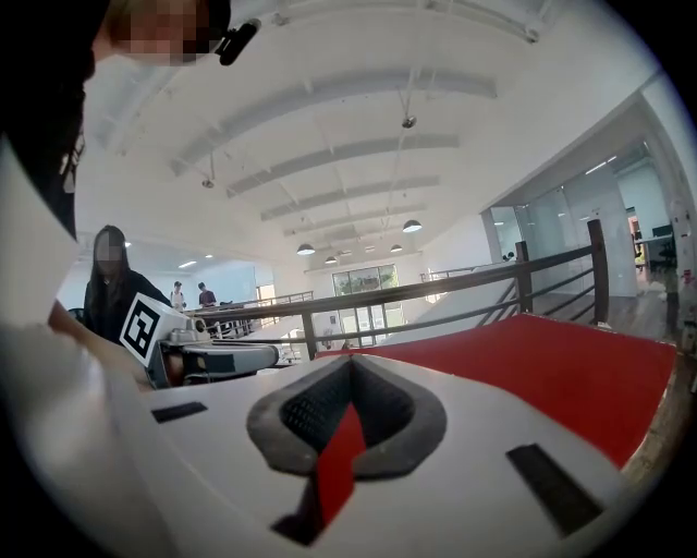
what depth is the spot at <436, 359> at 566 mm
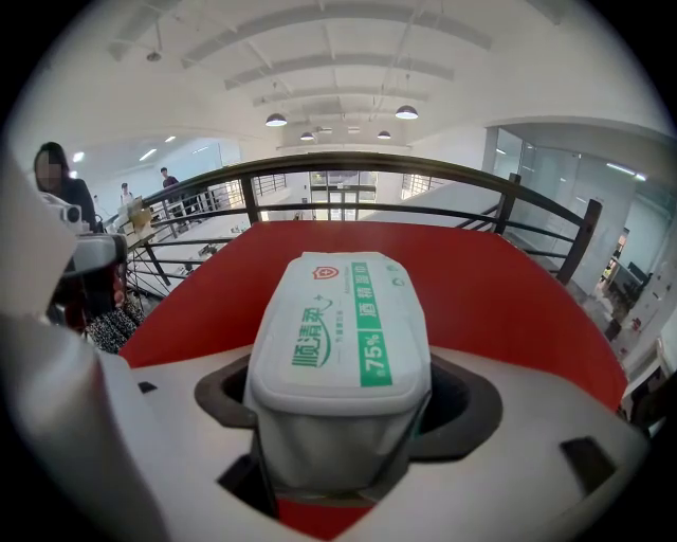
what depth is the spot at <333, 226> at 634 mm
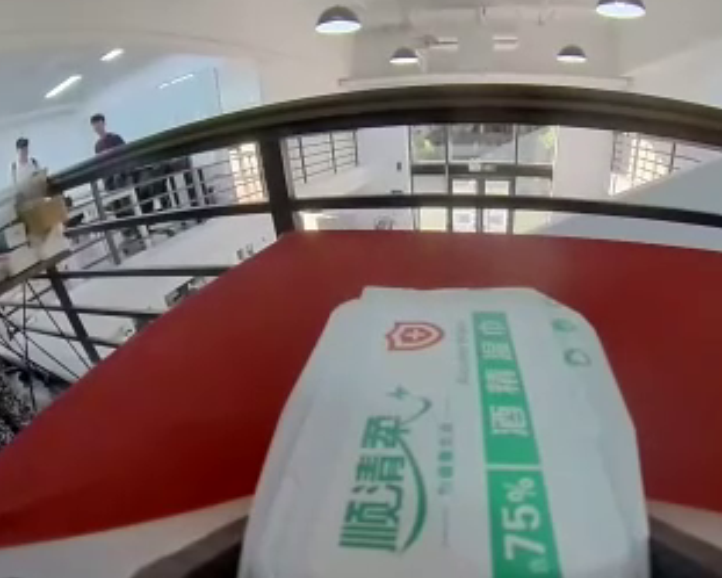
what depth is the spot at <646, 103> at 511 mm
